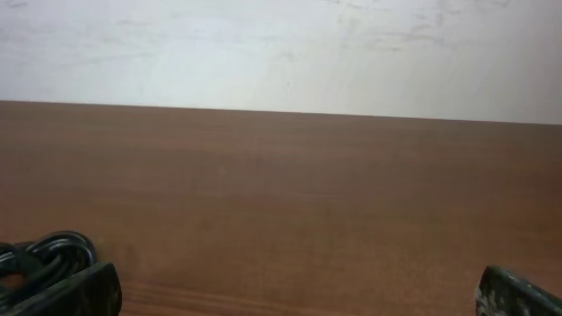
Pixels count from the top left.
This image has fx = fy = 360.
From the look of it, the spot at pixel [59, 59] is 65.5cm from the camera.
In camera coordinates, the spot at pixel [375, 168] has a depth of 47.3cm.
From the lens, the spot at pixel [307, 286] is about 31.0cm away.
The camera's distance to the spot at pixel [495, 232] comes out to 36.2cm.
